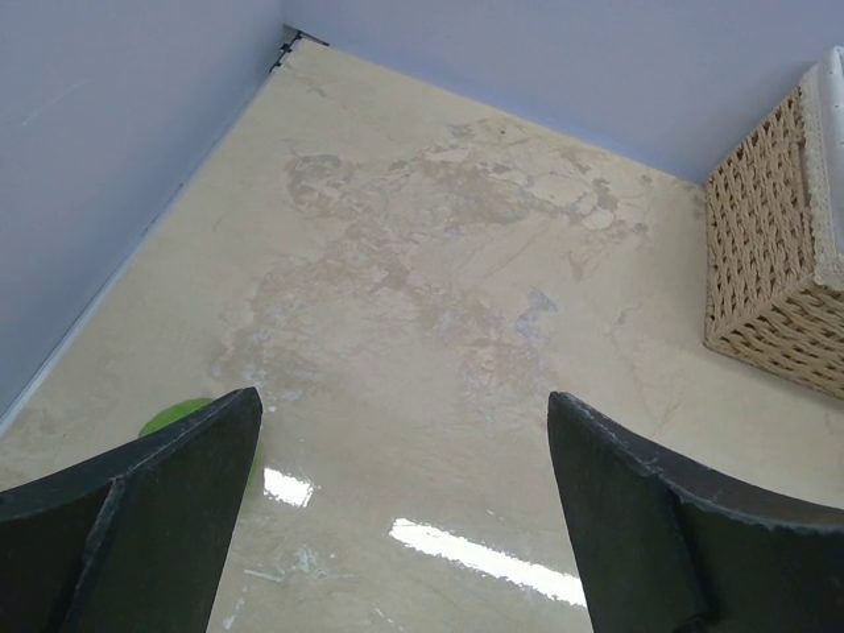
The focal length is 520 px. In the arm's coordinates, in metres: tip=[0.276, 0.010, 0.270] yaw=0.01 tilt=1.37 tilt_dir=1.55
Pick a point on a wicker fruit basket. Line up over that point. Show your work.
Wicker fruit basket: pixel (772, 317)
Spot straight below the gripper: (352, 531)
Error right in the picture ~ 0.344 m
Error up in the picture ~ 0.168 m
Picture right, in the arm's axes = (cos(yaw), sin(yaw)) = (cos(0.01), sin(0.01)) = (1.000, 0.010)
Picture up, in the arm's axes = (-sin(yaw), cos(yaw)) = (-0.010, 1.000)
Move = error right * picture right + error up * picture up = 0.344 * (1.000, 0.010) + 0.168 * (-0.010, 1.000) = (0.342, 0.171) m
Goal = tip + move = (0.276, 0.010) + (0.342, 0.171) = (0.618, 0.181) m
Distance to move = sqrt(0.342**2 + 0.171**2) = 0.382 m
Lined up before moving (within 0.02 m)? 0.382 >= 0.02, so no
